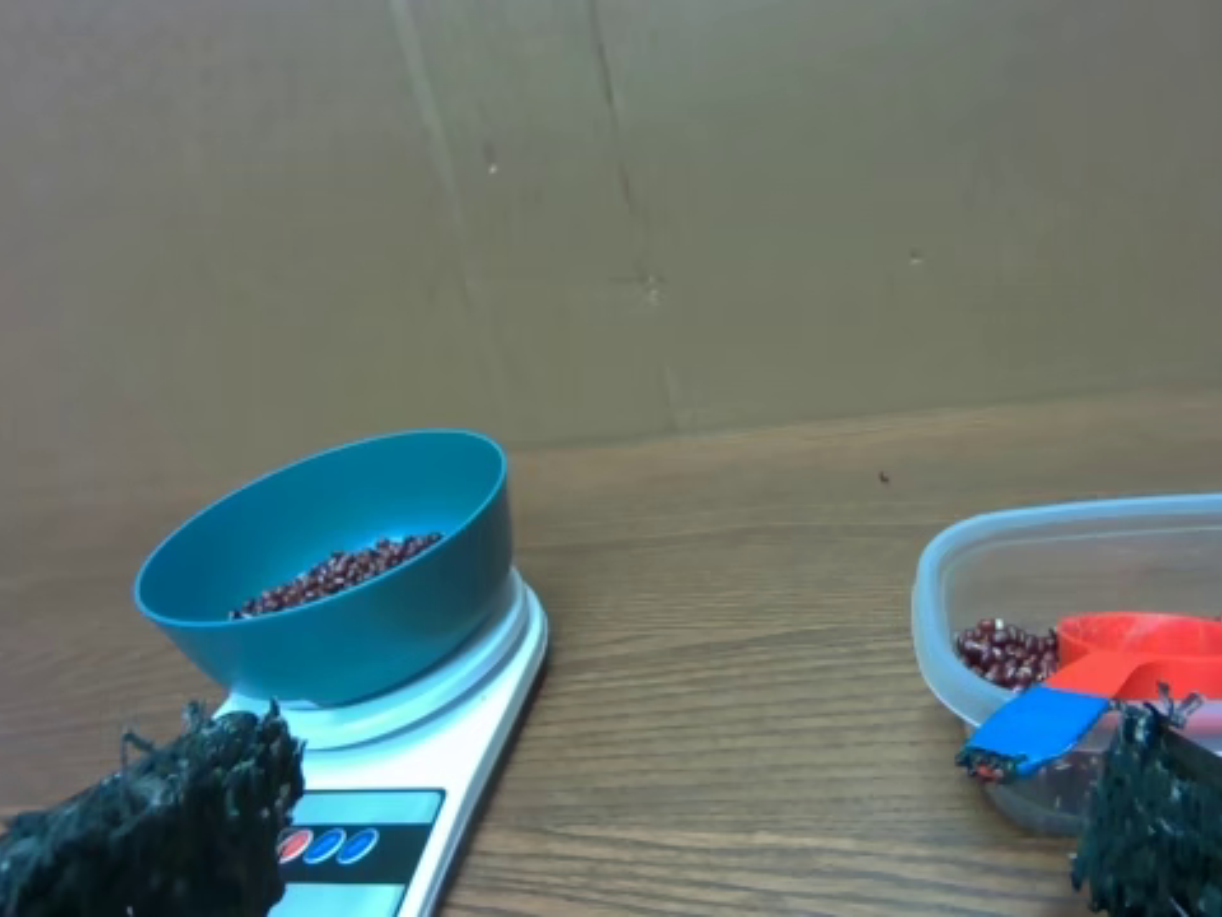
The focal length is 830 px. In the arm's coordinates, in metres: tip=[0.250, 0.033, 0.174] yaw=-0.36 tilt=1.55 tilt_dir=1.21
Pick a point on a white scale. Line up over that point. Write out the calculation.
White scale: at (400, 752)
Where the gripper would land: below the picture
Gap right in the picture ≈ -0.158 m
Gap up in the picture ≈ 0.184 m
Picture right, in the arm's axes = (cos(yaw), sin(yaw)) = (cos(-0.36), sin(-0.36)) = (0.936, -0.352)
Picture up, in the arm's axes = (-sin(yaw), cos(yaw)) = (0.352, 0.936)
Move = gap right · picture right + gap up · picture up = -0.158 · (0.936, -0.352) + 0.184 · (0.352, 0.936) = (-0.083, 0.228) m
Target = tip + move = (0.250, 0.033) + (-0.083, 0.228) = (0.167, 0.261) m
Length of the move = √((-0.083)² + 0.228²) = 0.243 m
Lined up before the move (within 0.02 m)? 0.243 ≥ 0.02, so no
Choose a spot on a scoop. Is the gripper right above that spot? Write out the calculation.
Scoop: at (1200, 663)
Where the gripper would land: below the picture
Gap right in the picture ≈ 0.134 m
Gap up in the picture ≈ 0.130 m
Picture right, in the arm's axes = (cos(yaw), sin(yaw)) = (cos(-0.36), sin(-0.36)) = (0.936, -0.352)
Picture up, in the arm's axes = (-sin(yaw), cos(yaw)) = (0.352, 0.936)
Move = gap right · picture right + gap up · picture up = 0.134 · (0.936, -0.352) + 0.130 · (0.352, 0.936) = (0.171, 0.075) m
Target = tip + move = (0.250, 0.033) + (0.171, 0.075) = (0.421, 0.108) m
Length of the move = √(0.171² + 0.075²) = 0.187 m
Lined up (within 0.02 m)? 0.187 ≥ 0.02, so no
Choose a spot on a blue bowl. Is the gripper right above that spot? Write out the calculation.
Blue bowl: at (413, 482)
Where the gripper would land: below the picture
Gap right in the picture ≈ -0.184 m
Gap up in the picture ≈ 0.333 m
Picture right, in the arm's axes = (cos(yaw), sin(yaw)) = (cos(-0.36), sin(-0.36)) = (0.936, -0.352)
Picture up, in the arm's axes = (-sin(yaw), cos(yaw)) = (0.352, 0.936)
Move = gap right · picture right + gap up · picture up = -0.184 · (0.936, -0.352) + 0.333 · (0.352, 0.936) = (-0.055, 0.376) m
Target = tip + move = (0.250, 0.033) + (-0.055, 0.376) = (0.195, 0.409) m
Length of the move = √((-0.055)² + 0.376²) = 0.380 m
Lined up (within 0.02 m)? 0.380 ≥ 0.02, so no
